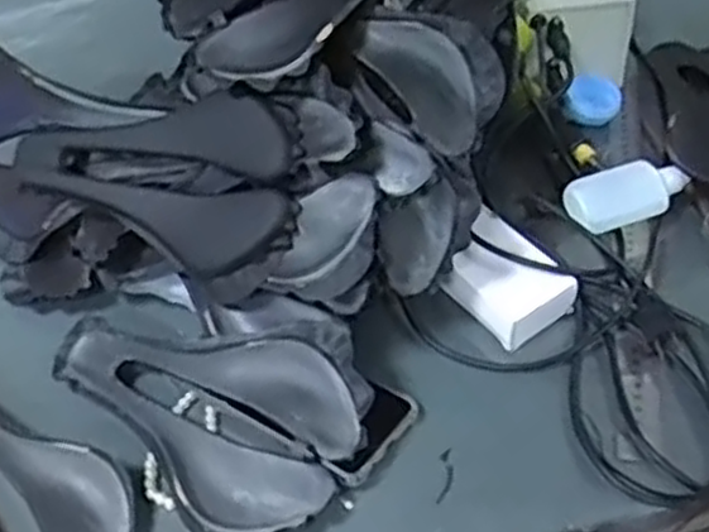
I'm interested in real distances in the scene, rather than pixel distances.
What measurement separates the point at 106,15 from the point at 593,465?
73.2cm

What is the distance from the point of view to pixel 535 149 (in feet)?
2.496

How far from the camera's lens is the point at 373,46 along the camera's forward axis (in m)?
0.643

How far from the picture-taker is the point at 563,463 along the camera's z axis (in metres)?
0.582

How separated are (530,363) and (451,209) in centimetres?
12.4

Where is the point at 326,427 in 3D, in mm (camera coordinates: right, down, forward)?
(-17, 103, 579)

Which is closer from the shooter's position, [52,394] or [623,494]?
[623,494]

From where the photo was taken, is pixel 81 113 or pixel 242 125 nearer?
pixel 242 125

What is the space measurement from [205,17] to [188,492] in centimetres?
32.3

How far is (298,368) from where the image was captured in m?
0.595

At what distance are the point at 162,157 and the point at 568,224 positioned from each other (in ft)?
1.013

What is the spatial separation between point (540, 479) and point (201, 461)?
217 mm

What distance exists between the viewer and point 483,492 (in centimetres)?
57.1

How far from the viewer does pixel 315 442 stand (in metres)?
0.578

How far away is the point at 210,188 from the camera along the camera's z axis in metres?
0.649

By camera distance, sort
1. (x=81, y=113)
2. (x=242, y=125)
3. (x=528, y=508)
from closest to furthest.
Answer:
(x=528, y=508) < (x=242, y=125) < (x=81, y=113)

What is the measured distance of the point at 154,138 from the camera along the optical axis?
2.198 ft

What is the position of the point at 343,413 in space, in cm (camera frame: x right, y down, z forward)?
(-0.7, 9.5, 58.0)

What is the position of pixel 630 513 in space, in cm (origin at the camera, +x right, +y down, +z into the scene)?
(17.5, 15.7, 56.1)

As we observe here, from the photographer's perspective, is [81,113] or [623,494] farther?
[81,113]

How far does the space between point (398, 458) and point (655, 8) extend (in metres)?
0.640

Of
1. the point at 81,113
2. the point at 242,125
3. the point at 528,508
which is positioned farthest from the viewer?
the point at 81,113

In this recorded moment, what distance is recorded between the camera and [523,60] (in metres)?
0.749
